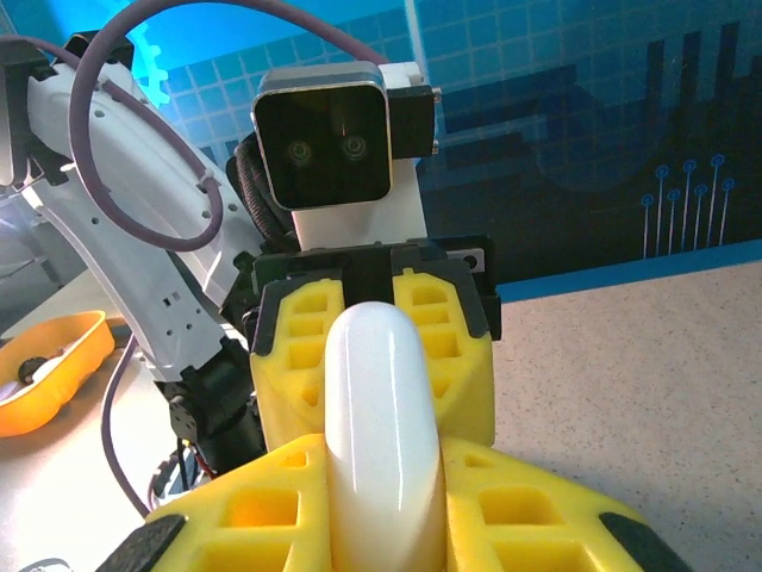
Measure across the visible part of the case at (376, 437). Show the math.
Real size ~ 2.0 cm
Opposite edges: (326, 441), (437, 434)
Size in pixels = sqrt((437 - 326)**2 + (441 - 434)**2) = 111 px
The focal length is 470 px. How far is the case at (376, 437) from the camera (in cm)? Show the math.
Distance from the camera = focal length * real size / size in pixels = 470 * 2.0 / 111 = 8.5 cm
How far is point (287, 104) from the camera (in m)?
0.139
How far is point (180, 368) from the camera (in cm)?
41.7
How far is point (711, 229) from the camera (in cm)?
69.7
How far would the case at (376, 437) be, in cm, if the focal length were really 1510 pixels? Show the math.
Distance from the camera = focal length * real size / size in pixels = 1510 * 2.0 / 111 = 27.2 cm
